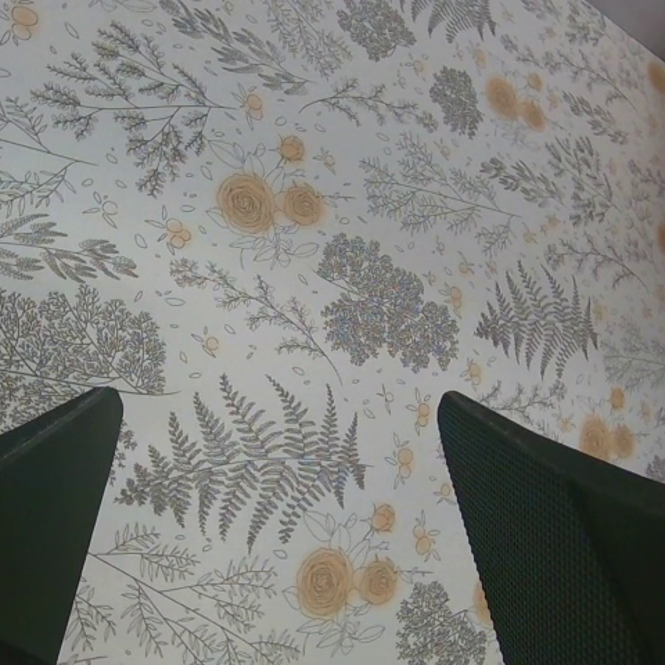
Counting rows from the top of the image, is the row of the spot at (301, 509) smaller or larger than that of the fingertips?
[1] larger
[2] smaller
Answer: 1
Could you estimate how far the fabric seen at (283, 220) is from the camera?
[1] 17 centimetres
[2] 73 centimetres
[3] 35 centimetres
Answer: 3
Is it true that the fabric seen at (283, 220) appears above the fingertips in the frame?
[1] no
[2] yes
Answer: 2
